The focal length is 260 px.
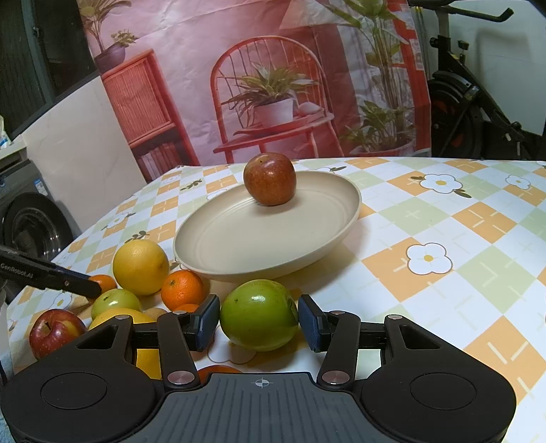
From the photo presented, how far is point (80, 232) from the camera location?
1.176 meters

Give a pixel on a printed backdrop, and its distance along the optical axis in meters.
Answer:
[271,81], 0.828 meters

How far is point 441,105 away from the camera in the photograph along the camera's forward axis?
0.958 m

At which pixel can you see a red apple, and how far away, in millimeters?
(55, 331), 141 millimeters

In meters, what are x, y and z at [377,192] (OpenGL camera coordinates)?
(0.125, 0.035, -0.295)

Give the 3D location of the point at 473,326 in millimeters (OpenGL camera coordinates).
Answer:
(130, -64, -121)

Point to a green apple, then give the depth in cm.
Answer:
[259, 315], 12.1 cm

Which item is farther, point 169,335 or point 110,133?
point 110,133

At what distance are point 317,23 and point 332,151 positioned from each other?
51.4 centimetres

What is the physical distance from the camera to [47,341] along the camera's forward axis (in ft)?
0.436

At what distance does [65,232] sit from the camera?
103.0 centimetres

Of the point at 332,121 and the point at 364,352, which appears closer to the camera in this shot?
the point at 364,352

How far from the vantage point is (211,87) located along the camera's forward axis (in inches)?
31.21

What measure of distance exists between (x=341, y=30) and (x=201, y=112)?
2.019 feet

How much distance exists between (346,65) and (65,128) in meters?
1.297

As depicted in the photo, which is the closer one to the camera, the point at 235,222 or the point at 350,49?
the point at 235,222

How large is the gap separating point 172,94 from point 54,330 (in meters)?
0.830

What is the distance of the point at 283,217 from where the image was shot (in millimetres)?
292

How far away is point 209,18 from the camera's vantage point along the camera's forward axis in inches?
26.39

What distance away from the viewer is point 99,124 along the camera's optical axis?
3.235 feet
